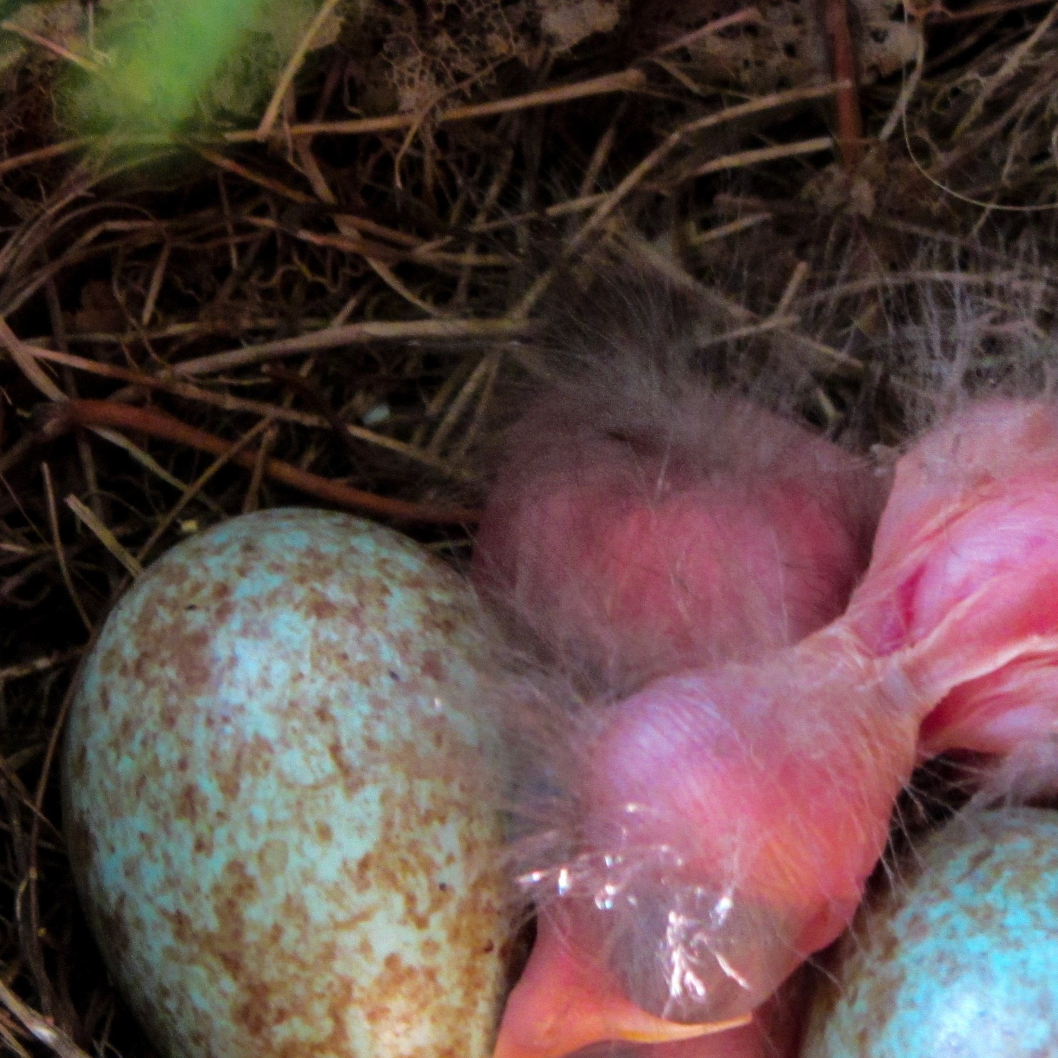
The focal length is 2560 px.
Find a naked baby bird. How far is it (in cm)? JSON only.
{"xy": [622, 614], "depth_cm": 11.1}
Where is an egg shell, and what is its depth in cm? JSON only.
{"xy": [304, 833], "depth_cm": 10.1}
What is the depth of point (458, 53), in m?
0.120
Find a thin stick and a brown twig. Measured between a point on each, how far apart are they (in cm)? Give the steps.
Thin stick: pixel (458, 114), depth: about 12.1 cm
Brown twig: pixel (233, 454), depth: about 11.7 cm
Gap in the image plane: about 1.9 cm
Depth gap = 12.1 - 11.7 = 0.4 cm
Total distance = sqrt(gap in the image plane^2 + depth gap^2) = sqrt(1.9^2 + 0.4^2) = 1.9 cm
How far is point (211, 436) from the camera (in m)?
0.117
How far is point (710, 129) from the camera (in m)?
0.125
